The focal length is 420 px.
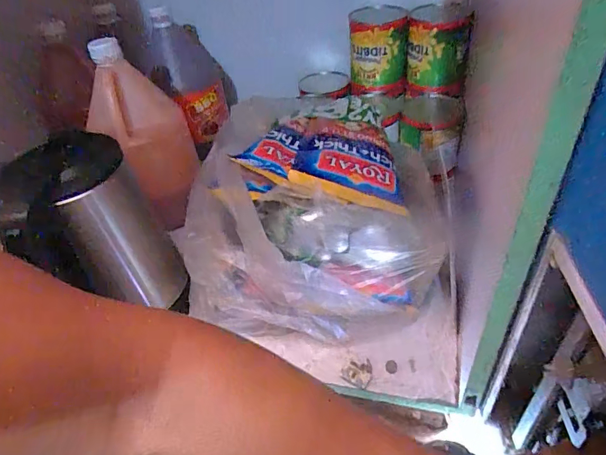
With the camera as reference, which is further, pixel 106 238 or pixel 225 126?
pixel 225 126

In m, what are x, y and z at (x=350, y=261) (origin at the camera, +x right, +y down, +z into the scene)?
(0.056, 0.041, 0.504)

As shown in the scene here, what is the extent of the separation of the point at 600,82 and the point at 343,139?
36.5cm

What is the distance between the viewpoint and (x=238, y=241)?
48.6 cm

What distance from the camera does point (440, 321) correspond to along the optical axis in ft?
1.715

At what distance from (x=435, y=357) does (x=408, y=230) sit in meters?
0.150

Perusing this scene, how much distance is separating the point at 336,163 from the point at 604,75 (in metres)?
0.325

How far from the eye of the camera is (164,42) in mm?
869

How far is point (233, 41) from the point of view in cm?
88.0

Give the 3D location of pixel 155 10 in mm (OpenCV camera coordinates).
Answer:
(-259, -381, 742)

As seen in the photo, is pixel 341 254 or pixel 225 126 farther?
pixel 225 126

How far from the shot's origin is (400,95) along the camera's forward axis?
744 mm

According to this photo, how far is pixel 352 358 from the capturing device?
496 millimetres

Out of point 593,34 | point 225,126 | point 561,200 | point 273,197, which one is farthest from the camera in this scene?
point 225,126

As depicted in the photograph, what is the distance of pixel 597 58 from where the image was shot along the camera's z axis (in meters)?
0.205

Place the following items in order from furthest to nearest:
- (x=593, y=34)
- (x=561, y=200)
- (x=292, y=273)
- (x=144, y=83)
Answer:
1. (x=144, y=83)
2. (x=292, y=273)
3. (x=561, y=200)
4. (x=593, y=34)

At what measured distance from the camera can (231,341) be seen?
264mm

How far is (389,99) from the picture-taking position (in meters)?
0.740

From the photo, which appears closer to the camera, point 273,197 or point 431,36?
point 273,197

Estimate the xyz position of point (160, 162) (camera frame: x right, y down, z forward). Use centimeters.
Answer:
(-20.4, -9.3, 60.5)

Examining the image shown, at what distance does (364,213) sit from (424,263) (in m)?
0.088

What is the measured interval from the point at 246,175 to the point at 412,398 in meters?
0.312

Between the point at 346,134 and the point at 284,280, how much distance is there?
235 millimetres
